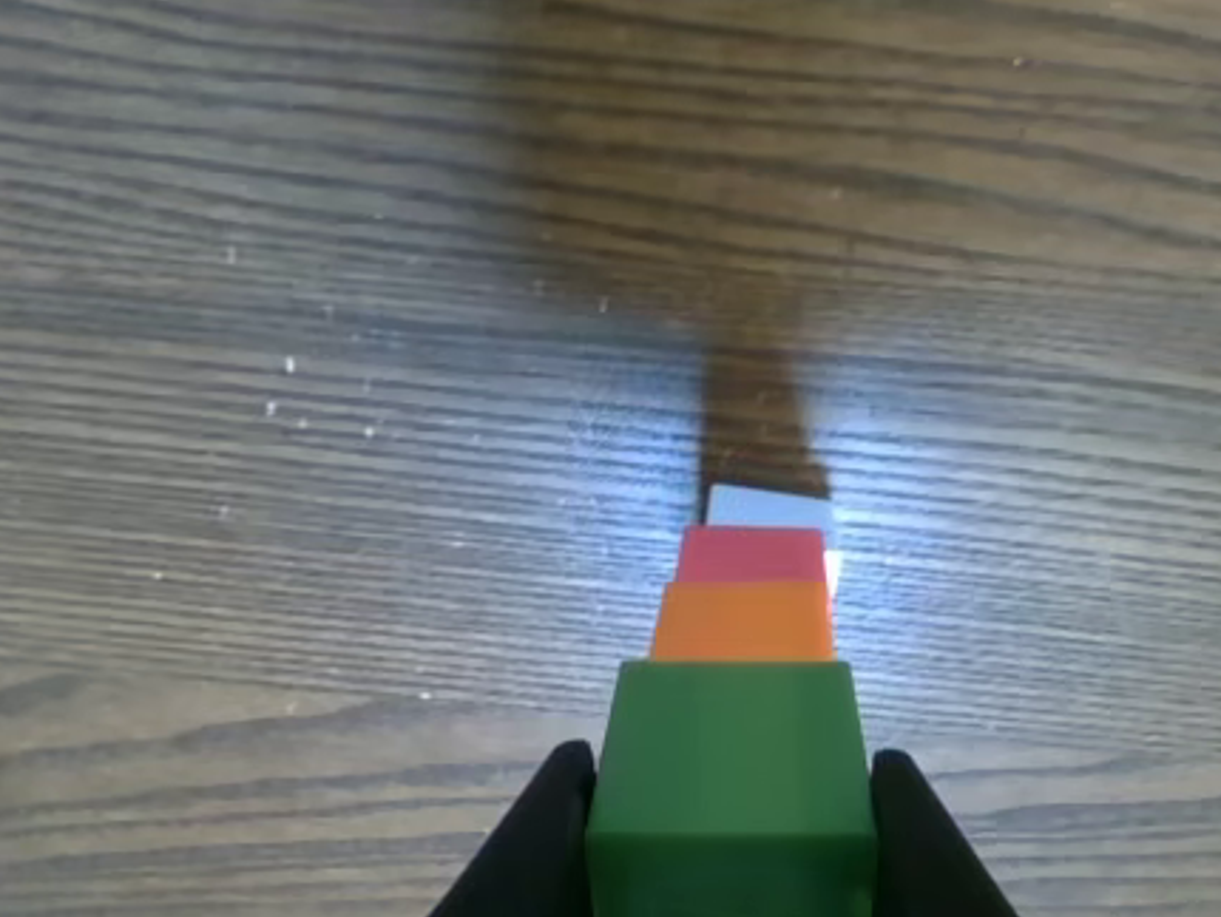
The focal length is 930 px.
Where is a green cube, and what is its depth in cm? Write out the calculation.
Pixel: (731, 819)
Edge pixels: (589, 837), (873, 837)
Size in the image = 873 - 589 = 284 px
Physical size ≈ 2.3 cm
Distance = focal length × physical size / size in the image = 930 × 2.3 / 284 = 7.5 cm
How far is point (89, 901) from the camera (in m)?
0.243
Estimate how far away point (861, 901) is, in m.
0.078
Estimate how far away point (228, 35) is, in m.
0.164
